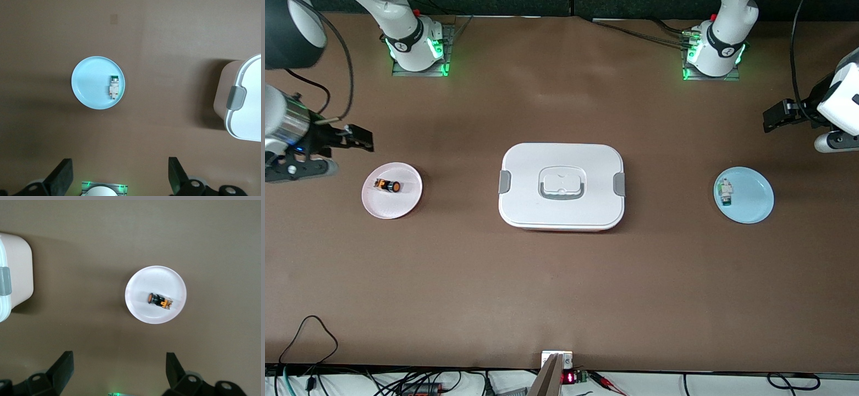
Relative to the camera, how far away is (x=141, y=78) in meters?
0.57

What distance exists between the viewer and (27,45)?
54.9cm

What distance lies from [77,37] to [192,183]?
54.9 centimetres

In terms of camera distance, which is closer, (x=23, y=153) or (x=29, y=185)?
(x=29, y=185)

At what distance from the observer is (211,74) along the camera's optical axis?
0.56 m

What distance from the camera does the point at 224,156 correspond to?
64.1cm

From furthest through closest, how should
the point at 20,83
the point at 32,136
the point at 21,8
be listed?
the point at 32,136 > the point at 20,83 > the point at 21,8

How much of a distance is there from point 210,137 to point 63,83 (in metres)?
0.59

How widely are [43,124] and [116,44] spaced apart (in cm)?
41.1

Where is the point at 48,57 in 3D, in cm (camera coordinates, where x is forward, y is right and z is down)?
(55.7, -28.1, -14.1)

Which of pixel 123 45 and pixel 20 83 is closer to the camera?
pixel 123 45

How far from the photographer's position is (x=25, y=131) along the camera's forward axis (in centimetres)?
63.3

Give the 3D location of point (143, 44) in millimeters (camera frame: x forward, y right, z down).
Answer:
(540, 42, -177)

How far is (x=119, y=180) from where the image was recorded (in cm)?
68.5

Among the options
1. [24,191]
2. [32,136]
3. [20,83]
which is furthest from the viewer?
[32,136]

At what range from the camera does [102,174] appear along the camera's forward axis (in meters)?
0.68

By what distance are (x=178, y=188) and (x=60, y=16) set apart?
584 millimetres

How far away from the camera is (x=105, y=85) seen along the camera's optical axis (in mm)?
575

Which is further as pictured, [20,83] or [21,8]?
[20,83]

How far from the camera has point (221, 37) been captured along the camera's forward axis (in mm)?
528

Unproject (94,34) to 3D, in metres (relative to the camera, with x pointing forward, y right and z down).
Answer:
(0.535, -0.120, -0.210)

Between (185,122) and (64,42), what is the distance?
1.682 feet

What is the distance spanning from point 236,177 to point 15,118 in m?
0.92
